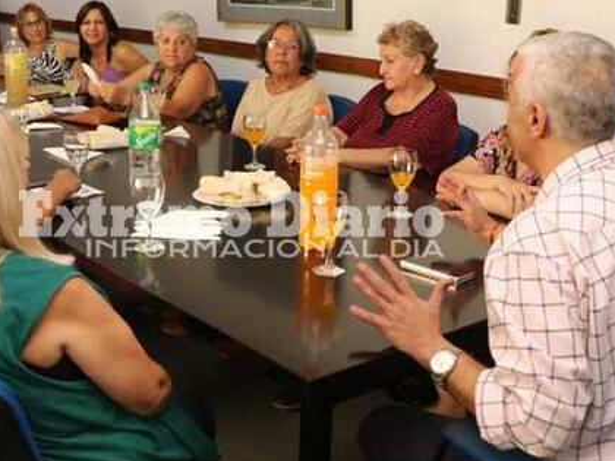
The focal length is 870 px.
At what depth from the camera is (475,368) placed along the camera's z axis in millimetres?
1441

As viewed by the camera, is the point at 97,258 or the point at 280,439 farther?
the point at 280,439

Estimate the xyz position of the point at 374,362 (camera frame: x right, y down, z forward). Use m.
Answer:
(0.11, 0.21, 1.44)

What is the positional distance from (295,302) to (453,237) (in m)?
0.55

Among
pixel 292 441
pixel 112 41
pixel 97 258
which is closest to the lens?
pixel 97 258

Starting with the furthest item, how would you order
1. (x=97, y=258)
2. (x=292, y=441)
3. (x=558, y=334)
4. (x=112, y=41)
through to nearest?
(x=112, y=41), (x=292, y=441), (x=97, y=258), (x=558, y=334)

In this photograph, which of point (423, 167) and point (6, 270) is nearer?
point (6, 270)

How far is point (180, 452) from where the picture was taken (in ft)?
5.13

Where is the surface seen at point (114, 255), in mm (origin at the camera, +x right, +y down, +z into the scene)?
(-419, 54, 1876)

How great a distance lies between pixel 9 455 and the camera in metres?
1.22

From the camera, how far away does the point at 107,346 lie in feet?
4.60

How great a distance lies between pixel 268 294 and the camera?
167 cm

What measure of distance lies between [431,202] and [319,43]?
214cm

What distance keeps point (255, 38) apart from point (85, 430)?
11.5 ft

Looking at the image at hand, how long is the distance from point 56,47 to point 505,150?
117 inches

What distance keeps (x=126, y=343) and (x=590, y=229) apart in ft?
2.46

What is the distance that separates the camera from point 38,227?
2060 millimetres

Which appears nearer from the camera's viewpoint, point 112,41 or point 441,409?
point 441,409

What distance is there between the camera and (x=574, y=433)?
1.35 m

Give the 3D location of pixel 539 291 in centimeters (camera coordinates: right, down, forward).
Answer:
(34, 9, 132)

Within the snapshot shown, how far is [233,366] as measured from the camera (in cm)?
303

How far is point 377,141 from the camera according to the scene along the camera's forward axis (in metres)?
3.08

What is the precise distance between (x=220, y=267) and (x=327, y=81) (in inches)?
102
